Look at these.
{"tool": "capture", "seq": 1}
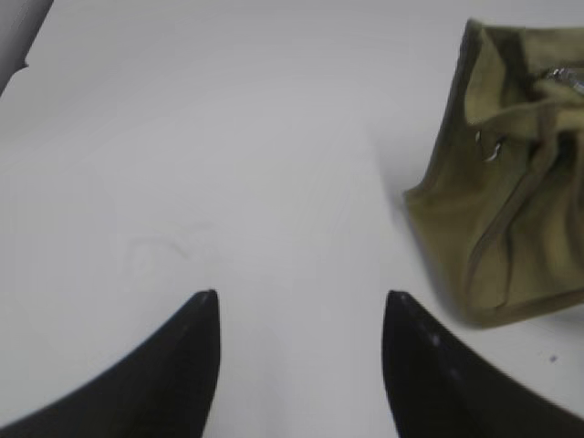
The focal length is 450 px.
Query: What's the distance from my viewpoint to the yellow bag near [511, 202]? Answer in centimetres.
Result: 30.5cm
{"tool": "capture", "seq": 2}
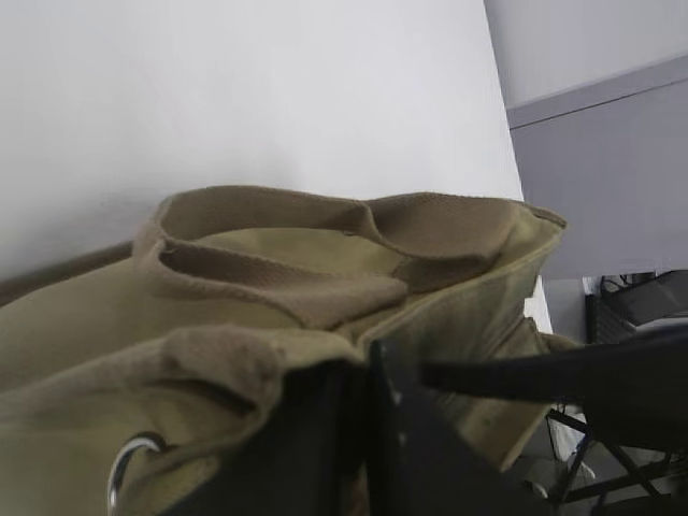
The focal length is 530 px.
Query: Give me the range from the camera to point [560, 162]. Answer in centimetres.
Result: 96.8cm
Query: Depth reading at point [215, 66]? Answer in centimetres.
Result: 38.0cm
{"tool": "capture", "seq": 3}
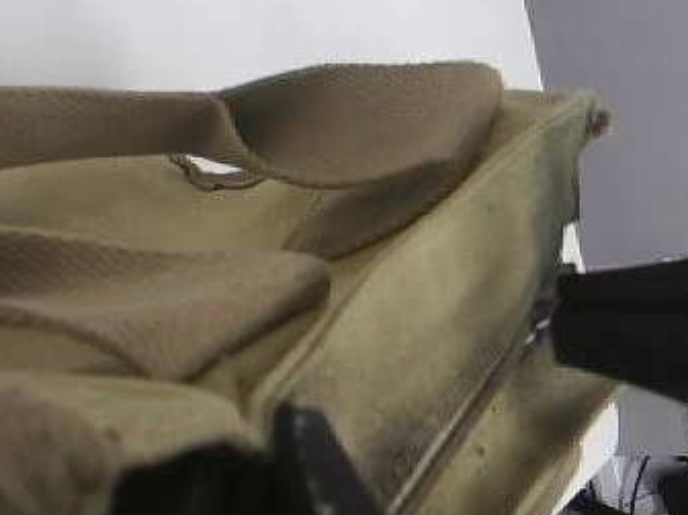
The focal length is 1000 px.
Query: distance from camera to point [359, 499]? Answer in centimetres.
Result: 9.6cm
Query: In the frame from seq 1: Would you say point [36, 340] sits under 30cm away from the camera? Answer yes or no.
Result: No
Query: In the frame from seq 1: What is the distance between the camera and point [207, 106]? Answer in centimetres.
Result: 62.0cm
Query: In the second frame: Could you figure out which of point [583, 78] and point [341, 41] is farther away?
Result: Point [583, 78]
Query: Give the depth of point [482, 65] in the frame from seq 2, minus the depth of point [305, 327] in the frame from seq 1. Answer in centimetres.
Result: 31.9cm
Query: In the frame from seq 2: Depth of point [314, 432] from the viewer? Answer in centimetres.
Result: 8.0cm
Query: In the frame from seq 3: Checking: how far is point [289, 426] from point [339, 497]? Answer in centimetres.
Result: 1.7cm
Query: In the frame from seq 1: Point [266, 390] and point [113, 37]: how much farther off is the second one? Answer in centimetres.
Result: 38.6cm
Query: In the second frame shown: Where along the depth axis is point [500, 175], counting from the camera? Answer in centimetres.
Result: 70.6cm
